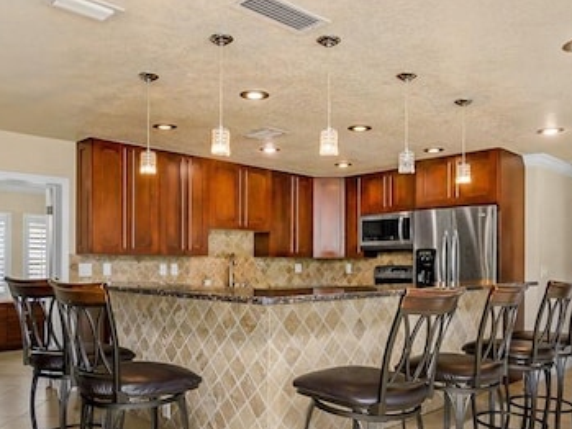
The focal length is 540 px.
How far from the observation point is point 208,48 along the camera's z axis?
9.56ft

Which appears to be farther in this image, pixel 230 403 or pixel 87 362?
pixel 230 403

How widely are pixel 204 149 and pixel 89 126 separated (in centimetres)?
120

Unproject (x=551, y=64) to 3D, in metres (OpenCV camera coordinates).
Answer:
(1.49, -0.83, 3.14)

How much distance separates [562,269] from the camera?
20.1 ft

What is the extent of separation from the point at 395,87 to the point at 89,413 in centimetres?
262

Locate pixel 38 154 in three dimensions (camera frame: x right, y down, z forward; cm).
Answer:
(-226, -53, 497)

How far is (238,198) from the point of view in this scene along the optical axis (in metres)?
6.09

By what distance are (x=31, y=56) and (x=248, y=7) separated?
4.50ft

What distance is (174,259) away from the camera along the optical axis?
18.9ft

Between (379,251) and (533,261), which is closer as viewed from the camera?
(533,261)

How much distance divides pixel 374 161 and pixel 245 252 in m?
1.85

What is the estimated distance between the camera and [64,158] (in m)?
5.12

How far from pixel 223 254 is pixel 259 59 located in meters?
3.44

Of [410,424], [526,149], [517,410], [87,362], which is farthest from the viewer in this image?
[526,149]

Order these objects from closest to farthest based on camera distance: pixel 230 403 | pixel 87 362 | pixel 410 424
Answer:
1. pixel 87 362
2. pixel 230 403
3. pixel 410 424

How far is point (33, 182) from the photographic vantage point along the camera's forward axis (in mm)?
4967

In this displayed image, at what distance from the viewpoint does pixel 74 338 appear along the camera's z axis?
7.38ft

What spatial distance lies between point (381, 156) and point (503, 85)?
2220mm

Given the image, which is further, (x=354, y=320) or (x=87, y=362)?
(x=354, y=320)

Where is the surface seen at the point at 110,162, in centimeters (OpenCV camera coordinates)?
(-163, -47, 506)

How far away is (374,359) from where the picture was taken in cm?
308

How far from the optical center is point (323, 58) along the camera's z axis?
3.04 m
